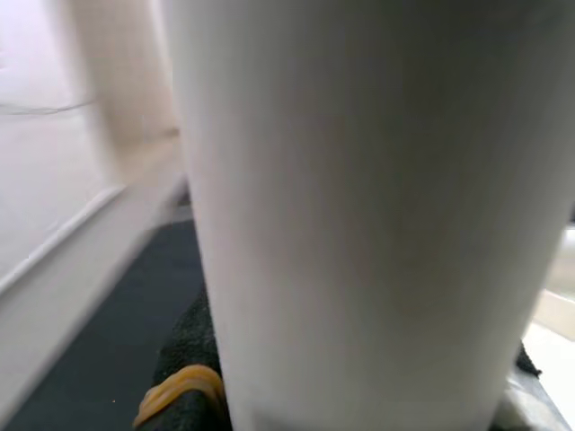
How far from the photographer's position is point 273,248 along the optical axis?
4.9 cm

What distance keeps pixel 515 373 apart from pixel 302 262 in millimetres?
47

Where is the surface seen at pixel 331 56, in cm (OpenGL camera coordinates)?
(0.5, 1.6, -3.8)

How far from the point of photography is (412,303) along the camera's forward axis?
0.048 m

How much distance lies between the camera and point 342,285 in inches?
1.89

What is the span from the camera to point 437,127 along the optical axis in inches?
1.53

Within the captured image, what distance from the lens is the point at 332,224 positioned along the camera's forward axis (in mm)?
45

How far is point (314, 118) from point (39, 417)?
0.370 meters

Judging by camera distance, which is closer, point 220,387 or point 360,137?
point 360,137

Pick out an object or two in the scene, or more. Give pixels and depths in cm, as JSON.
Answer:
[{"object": "leg", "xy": [358, 206], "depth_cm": 4.3}]

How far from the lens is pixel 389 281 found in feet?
0.154

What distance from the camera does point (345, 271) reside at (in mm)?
47

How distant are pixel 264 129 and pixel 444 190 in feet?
0.072

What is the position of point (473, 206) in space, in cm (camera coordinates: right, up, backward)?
(2.2, 0.1, -4.3)

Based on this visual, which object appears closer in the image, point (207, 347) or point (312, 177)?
point (312, 177)

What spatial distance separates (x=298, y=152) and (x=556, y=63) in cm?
2.8

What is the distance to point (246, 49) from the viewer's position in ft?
0.132

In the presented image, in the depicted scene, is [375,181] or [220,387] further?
[220,387]
